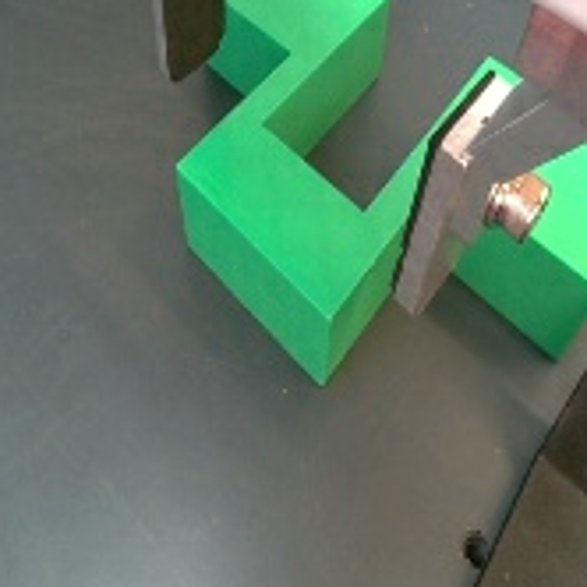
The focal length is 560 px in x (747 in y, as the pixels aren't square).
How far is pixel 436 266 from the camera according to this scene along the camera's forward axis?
13.5 centimetres

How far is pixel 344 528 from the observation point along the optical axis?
0.505 ft

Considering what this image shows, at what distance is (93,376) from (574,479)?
13.9 centimetres

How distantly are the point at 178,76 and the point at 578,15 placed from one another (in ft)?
0.399

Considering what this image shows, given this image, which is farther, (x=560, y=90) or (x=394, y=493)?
(x=394, y=493)

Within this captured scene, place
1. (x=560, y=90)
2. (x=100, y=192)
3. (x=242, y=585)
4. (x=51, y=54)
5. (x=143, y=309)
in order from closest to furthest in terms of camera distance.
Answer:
(x=560, y=90) → (x=242, y=585) → (x=143, y=309) → (x=100, y=192) → (x=51, y=54)

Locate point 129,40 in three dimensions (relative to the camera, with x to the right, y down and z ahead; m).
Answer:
(-0.073, -0.084, 0.237)

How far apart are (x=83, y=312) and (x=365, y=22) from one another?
0.414 feet

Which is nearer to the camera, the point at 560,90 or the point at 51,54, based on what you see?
the point at 560,90

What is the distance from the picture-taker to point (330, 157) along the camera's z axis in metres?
0.212

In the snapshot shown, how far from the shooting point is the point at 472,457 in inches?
6.46

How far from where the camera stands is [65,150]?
0.208 metres

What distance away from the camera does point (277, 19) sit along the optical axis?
0.198m

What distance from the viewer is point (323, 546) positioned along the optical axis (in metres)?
0.152

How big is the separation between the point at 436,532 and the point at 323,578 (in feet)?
0.107

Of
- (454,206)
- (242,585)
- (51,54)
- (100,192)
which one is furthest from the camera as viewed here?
(51,54)

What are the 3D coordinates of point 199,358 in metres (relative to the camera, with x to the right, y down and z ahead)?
(-0.030, 0.015, 0.173)

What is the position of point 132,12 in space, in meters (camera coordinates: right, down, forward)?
(-0.074, -0.097, 0.245)

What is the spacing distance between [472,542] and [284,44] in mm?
133

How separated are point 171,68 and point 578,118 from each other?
110mm

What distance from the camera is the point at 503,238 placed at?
0.550ft

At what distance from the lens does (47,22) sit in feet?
0.789

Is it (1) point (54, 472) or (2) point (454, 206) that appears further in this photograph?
(1) point (54, 472)
